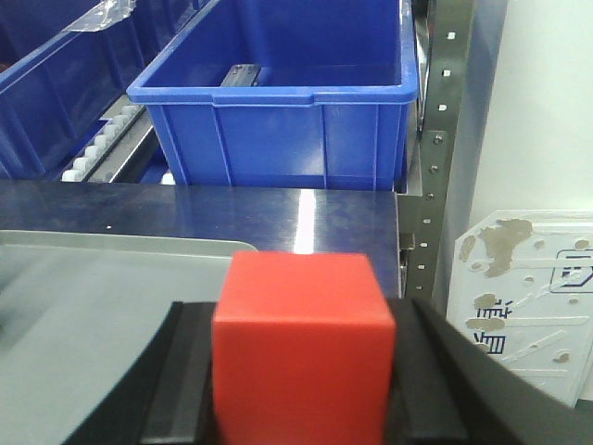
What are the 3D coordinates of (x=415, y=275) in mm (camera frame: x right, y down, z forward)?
(204, 116, 785)

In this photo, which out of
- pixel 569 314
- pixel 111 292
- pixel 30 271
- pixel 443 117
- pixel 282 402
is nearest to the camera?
pixel 282 402

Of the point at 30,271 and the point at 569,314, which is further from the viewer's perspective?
the point at 569,314

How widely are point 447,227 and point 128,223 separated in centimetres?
61.2

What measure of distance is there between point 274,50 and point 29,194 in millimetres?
553

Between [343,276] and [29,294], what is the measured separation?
1.500 ft

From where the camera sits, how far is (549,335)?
93.4cm

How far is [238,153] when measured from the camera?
1.991ft

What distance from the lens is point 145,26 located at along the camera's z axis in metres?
1.019

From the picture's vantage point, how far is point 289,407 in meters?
0.085

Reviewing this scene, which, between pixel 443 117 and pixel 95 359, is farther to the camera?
pixel 443 117

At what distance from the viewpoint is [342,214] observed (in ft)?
1.807

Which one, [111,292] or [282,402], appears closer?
[282,402]

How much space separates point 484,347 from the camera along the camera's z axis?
97.1cm

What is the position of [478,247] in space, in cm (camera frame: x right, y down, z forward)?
(33.7, 7.4, 85.2)

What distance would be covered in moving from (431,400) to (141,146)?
29.07 inches

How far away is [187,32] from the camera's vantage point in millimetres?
712

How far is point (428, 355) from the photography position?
0.093m

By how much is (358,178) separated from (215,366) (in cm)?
53.1

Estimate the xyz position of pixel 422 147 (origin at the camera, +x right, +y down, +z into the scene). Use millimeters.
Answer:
(187, -88, 677)

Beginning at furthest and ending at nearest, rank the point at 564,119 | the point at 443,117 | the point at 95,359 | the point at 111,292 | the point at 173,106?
the point at 564,119
the point at 443,117
the point at 173,106
the point at 111,292
the point at 95,359

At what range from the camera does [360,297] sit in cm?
9.1

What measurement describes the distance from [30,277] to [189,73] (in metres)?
0.379
